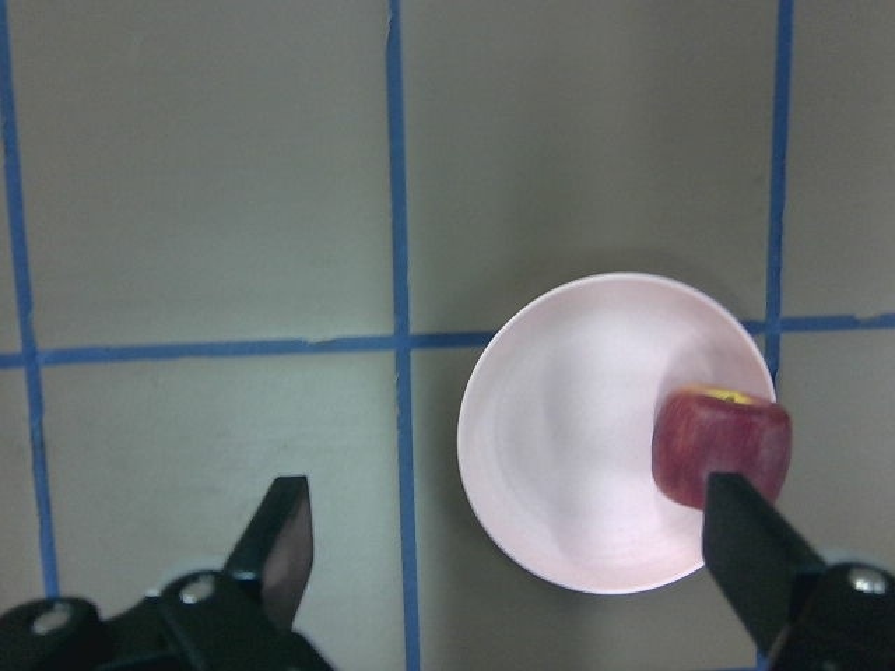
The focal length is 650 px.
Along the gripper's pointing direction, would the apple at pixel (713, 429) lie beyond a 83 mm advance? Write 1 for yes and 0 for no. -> 1
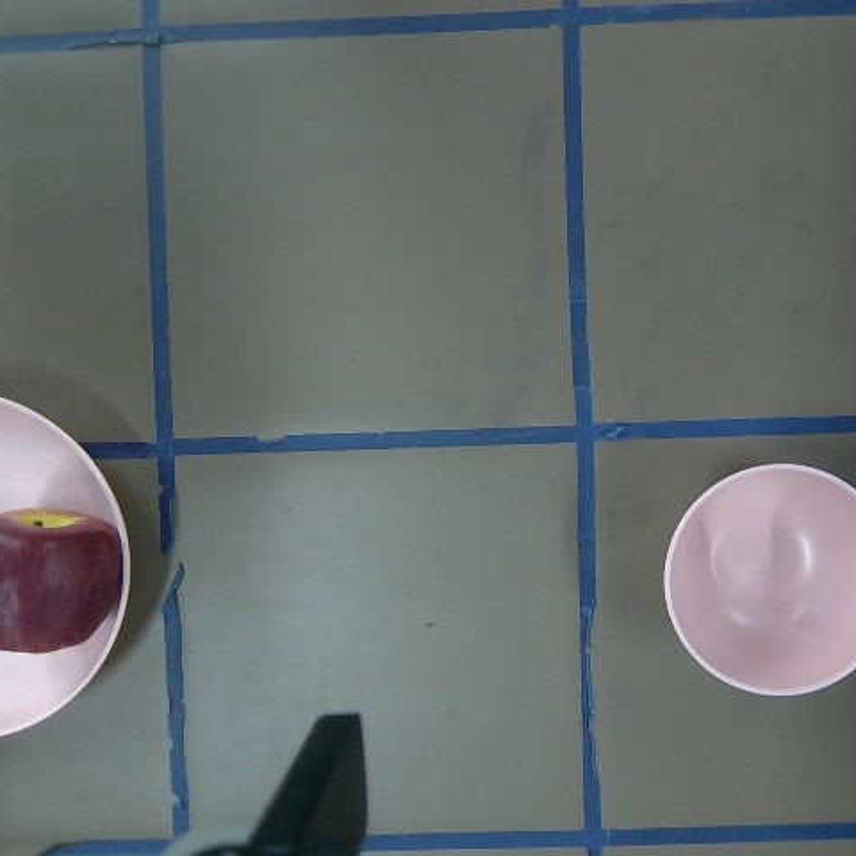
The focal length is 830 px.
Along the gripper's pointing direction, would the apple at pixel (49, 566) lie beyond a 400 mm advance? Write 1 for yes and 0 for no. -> 0
